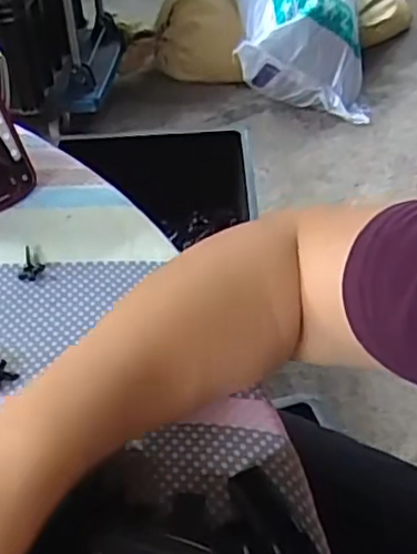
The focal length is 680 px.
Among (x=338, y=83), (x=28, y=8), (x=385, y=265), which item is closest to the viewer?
(x=385, y=265)

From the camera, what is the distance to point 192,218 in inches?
63.12

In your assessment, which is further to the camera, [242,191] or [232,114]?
[232,114]

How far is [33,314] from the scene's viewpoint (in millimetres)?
402

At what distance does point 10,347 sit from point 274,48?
177.7 centimetres

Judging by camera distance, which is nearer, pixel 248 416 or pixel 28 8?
pixel 248 416

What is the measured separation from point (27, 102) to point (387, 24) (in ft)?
4.336

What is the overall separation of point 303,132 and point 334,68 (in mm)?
203

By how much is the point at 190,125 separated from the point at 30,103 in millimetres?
519

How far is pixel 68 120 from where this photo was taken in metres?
2.079

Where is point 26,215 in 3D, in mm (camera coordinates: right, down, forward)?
(-127, -43, 472)

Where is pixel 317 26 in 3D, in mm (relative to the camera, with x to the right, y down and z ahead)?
(309, -714, 2011)

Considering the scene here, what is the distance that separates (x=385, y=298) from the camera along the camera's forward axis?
30.9cm

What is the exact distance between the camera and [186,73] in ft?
7.516

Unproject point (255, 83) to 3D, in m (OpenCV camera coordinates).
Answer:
(0.142, -0.589, 2.134)

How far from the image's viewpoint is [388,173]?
78.56 inches

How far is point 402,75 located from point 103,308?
2255 millimetres

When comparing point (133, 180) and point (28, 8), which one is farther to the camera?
point (28, 8)

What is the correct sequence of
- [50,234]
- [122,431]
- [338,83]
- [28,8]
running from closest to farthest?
1. [122,431]
2. [50,234]
3. [28,8]
4. [338,83]

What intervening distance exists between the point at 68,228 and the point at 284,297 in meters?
0.182

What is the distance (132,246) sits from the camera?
1.476ft

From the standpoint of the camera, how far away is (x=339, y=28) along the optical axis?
2.080 metres

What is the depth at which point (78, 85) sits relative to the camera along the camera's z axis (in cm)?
205.1
